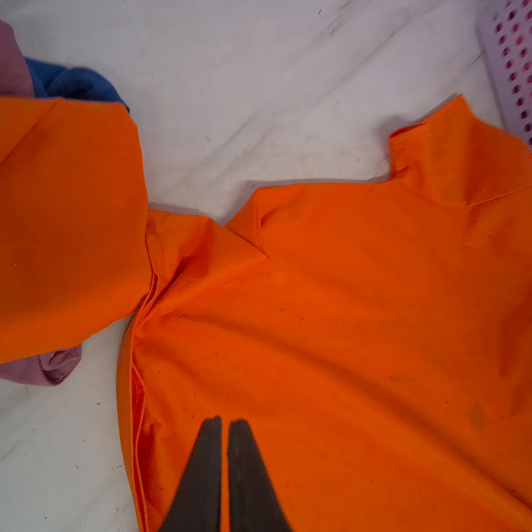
fingertip-to-cloth at (1, 195) lateral offset (metres): left by 0.140
fingers to the cloth at (1, 195) forward along the approach axis (metres): 0.122
